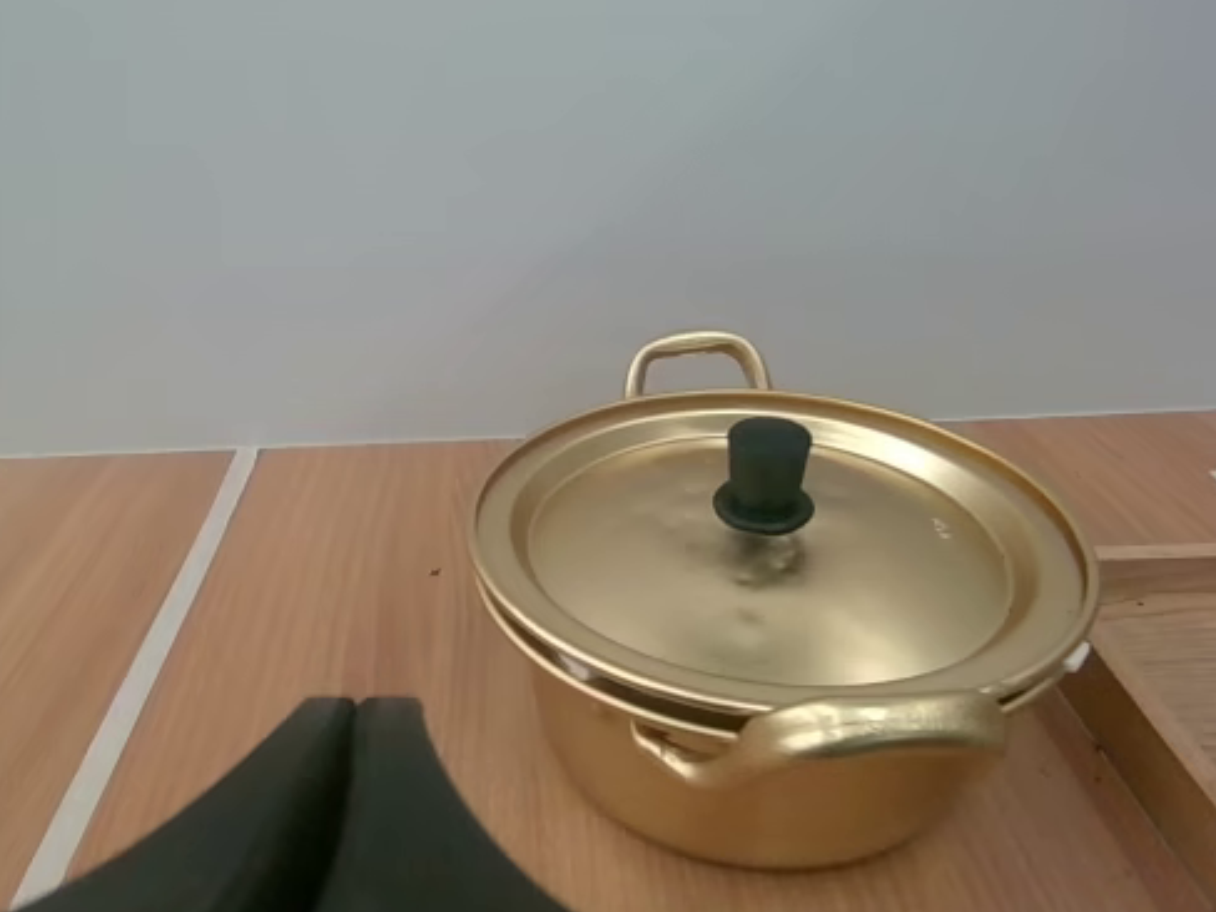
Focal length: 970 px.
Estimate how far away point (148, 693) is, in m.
0.344
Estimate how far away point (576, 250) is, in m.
0.447
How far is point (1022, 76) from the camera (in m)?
0.398
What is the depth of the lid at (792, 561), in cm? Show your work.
Real size ≈ 16.8 cm
Edges: (525, 442), (1047, 675)
Apparent size = √((1047 - 525)² + (675 - 442)²) = 572 px
Distance from the camera = focal length · real size / apparent size = 970 · 16.8 / 572 = 28.5 cm
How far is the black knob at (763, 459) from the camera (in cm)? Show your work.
Real size ≈ 3.3 cm
Edges: (763, 417), (763, 534)
Apparent size = 534 - 417 = 117 px
Distance from the camera = focal length · real size / apparent size = 970 · 3.3 / 117 = 27.4 cm
